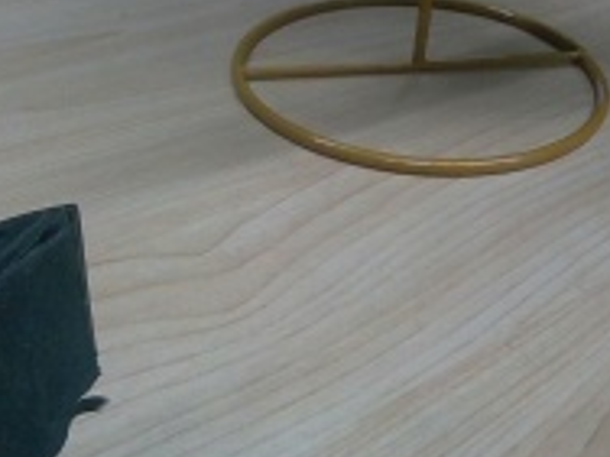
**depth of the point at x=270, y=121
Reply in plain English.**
The z-distance from the camera to the point at x=270, y=121 is 265 millimeters.

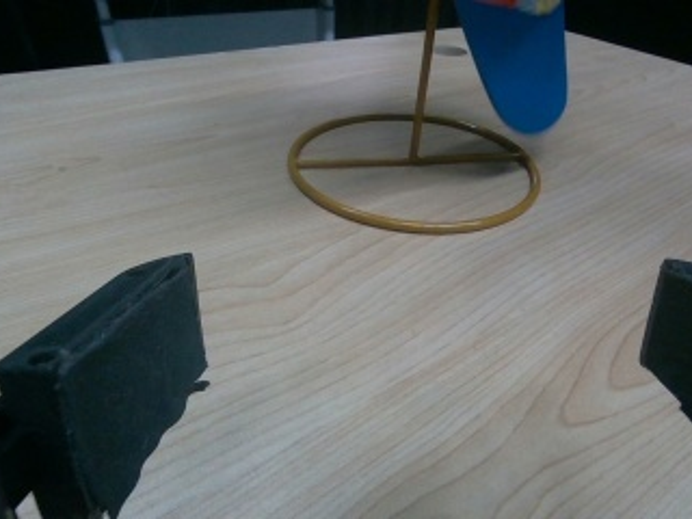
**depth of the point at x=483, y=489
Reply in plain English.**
The z-distance from the camera to the point at x=483, y=489 is 137 millimeters.

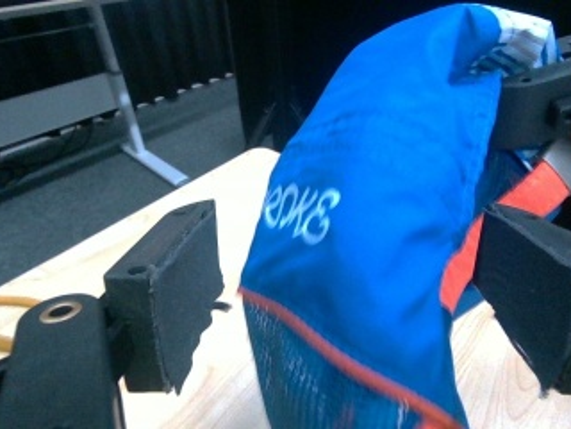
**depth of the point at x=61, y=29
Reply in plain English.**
The z-distance from the camera to the point at x=61, y=29 is 1688 millimeters.

